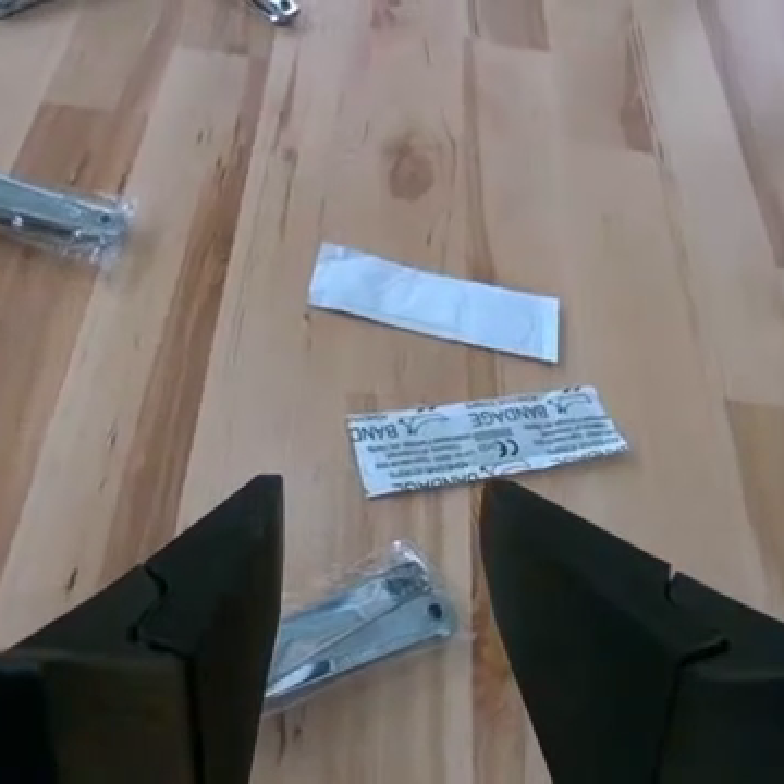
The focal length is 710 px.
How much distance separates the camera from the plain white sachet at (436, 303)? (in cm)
25.6 centimeters
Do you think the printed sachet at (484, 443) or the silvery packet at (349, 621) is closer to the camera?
the silvery packet
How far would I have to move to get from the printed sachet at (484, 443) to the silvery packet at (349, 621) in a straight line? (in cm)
7.4 centimeters
